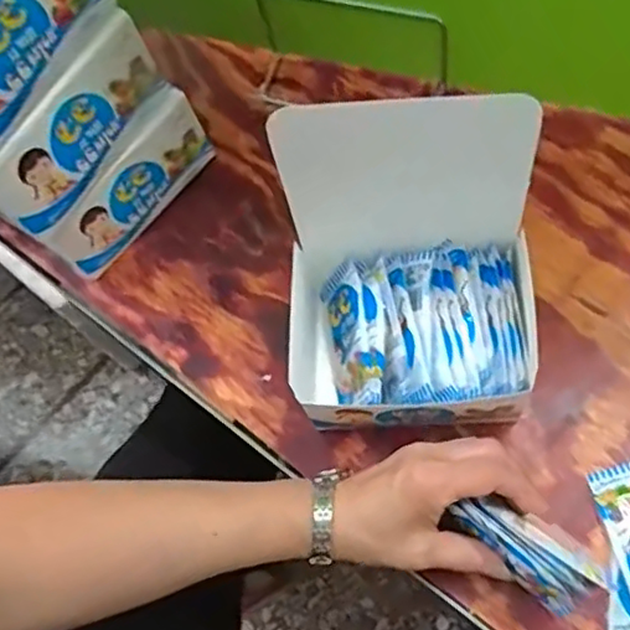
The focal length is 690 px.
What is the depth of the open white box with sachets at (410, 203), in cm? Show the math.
Endpoints: (404, 98), (404, 425)
Actual span ≈ 19.3 cm
Span in pixels = 425 - 98 = 327 px
Depth = focal length × actual span / span in pixels = 690 × 19.3 / 327 = 40.7 cm
